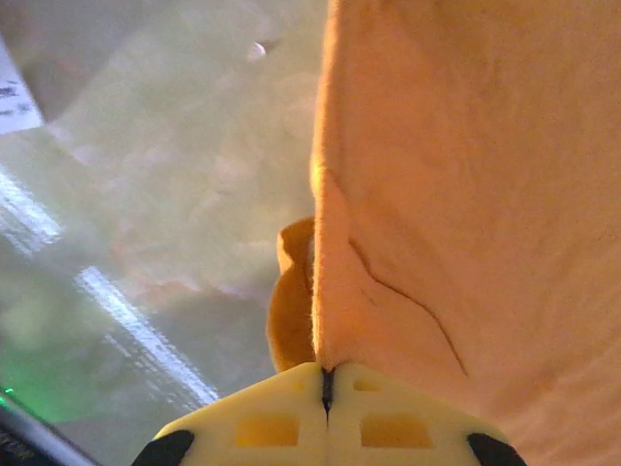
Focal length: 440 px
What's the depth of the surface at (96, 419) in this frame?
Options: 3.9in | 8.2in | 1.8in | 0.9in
8.2in
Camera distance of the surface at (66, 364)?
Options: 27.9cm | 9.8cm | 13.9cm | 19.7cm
19.7cm
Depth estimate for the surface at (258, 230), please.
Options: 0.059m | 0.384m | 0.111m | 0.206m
0.206m
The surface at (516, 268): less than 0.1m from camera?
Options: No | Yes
No
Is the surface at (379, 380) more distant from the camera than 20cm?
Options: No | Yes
No
